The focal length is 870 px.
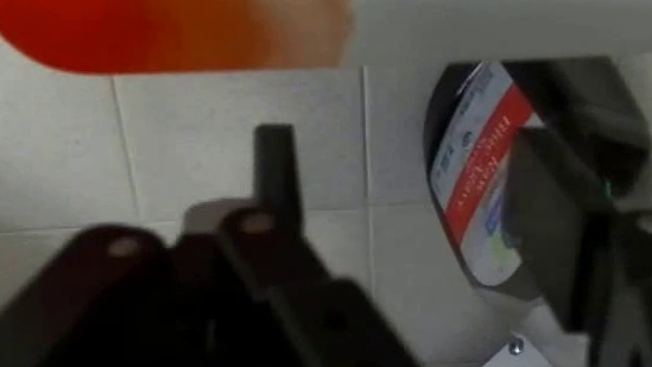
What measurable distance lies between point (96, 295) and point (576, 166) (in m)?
0.085

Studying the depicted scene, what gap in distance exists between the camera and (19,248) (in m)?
0.422

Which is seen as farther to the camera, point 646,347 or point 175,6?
point 175,6

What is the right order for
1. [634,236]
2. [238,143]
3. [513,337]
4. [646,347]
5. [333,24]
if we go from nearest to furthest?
[646,347]
[634,236]
[333,24]
[238,143]
[513,337]

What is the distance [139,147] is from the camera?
0.393 m

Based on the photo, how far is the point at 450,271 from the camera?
1.467 ft

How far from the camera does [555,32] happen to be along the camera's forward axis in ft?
0.516

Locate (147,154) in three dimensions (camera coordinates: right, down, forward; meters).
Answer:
(-0.082, -0.013, 0.395)

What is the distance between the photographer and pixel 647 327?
0.101m

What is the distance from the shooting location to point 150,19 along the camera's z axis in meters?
0.145

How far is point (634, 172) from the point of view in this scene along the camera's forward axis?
303 millimetres

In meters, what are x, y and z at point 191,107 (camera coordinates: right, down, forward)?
(-0.060, -0.034, 0.383)

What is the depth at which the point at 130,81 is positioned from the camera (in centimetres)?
37.2

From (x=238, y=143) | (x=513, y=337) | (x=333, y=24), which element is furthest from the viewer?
(x=513, y=337)

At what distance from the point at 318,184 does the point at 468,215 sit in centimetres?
9.4

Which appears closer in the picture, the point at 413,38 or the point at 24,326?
the point at 24,326

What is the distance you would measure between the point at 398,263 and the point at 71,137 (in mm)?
170

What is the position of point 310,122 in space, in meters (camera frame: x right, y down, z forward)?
(-0.007, -0.027, 0.391)

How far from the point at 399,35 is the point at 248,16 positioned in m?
0.027

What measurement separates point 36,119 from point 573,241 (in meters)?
0.296

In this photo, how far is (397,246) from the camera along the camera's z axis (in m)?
0.436

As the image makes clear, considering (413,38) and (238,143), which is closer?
(413,38)
